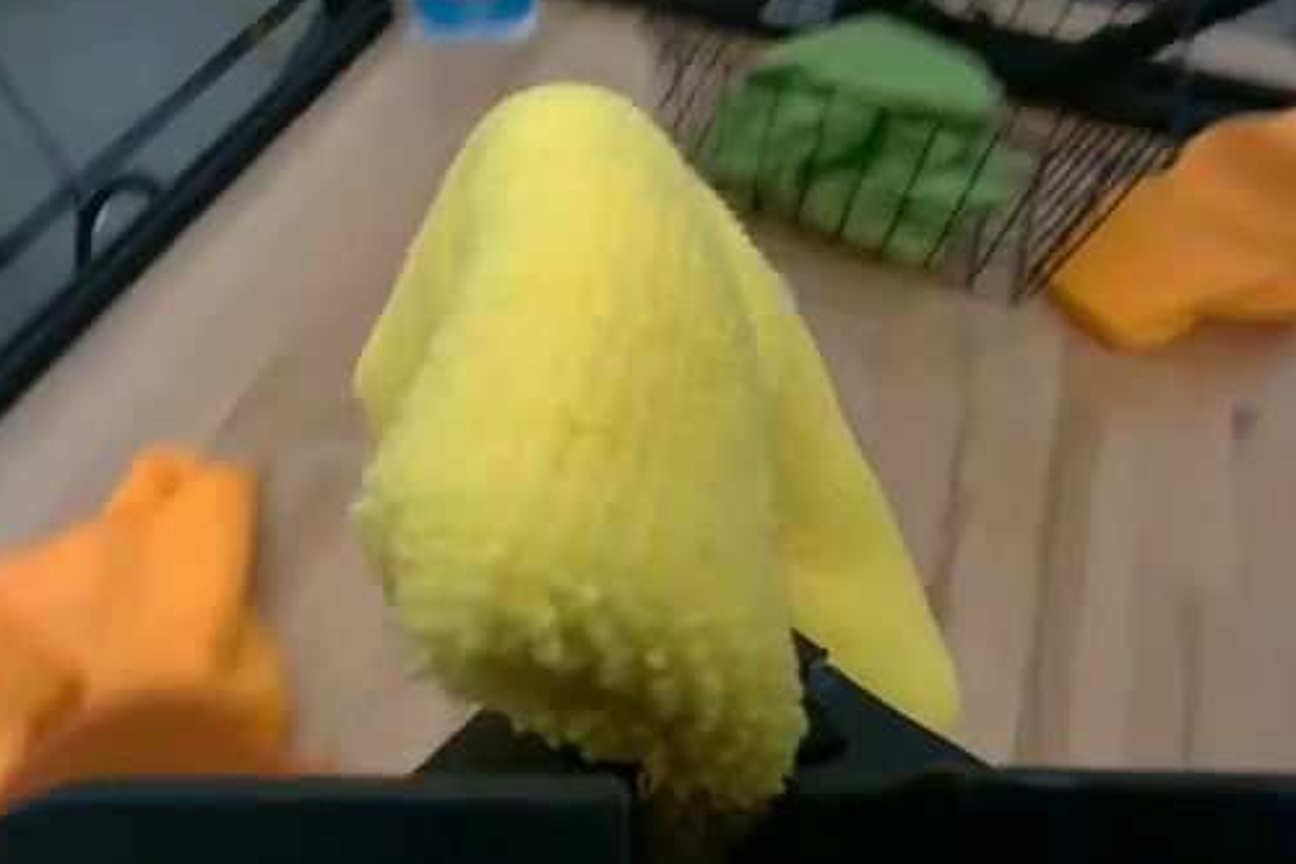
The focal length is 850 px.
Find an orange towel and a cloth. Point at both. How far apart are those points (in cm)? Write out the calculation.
Orange towel: at (1240, 240), depth ≈ 45.9 cm
Cloth: at (852, 134), depth ≈ 49.8 cm
Gap across the image ≈ 21.4 cm
Depth gap = 49.8 − 45.9 = 3.9 cm
Total distance = √(gap across the image² + depth gap²) = √(21.4² + 3.9²) = 21.8 cm
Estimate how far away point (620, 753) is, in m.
0.060
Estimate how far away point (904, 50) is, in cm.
52.8
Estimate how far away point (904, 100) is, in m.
0.497
